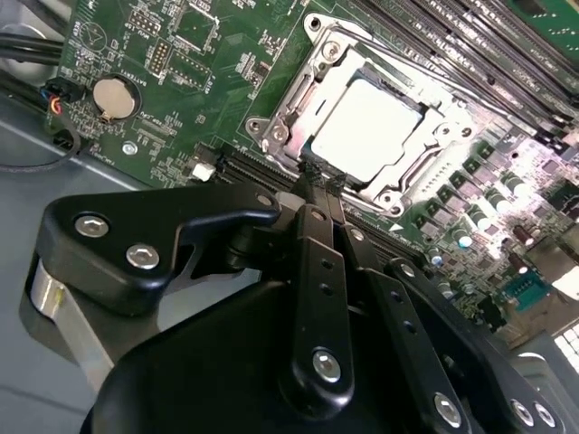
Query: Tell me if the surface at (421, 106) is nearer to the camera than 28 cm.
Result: Yes.
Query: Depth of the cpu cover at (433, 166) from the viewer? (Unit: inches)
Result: Roughly 7.6 in.
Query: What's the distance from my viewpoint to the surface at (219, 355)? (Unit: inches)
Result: Roughly 2.5 in.
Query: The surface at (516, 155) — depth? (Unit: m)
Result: Roughly 0.190 m.
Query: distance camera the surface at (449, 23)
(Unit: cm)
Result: Roughly 15.6 cm.
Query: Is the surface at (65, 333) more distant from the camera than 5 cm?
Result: Yes.
